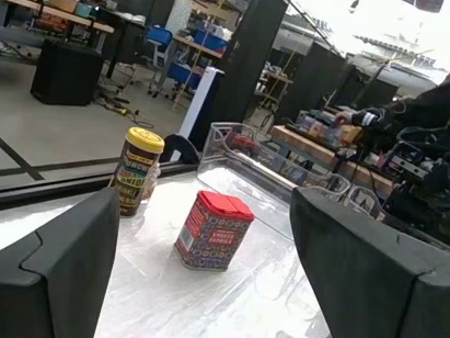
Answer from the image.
Suppose the gripper grabbed at its current spot and missed the yellow-lidded jar; from the camera's view, was the yellow-lidded jar to the left or right of the miss? Answer: left
Starting at the middle of the photo, does the path to the yellow-lidded jar head towards or away from the right border? Answer: away from
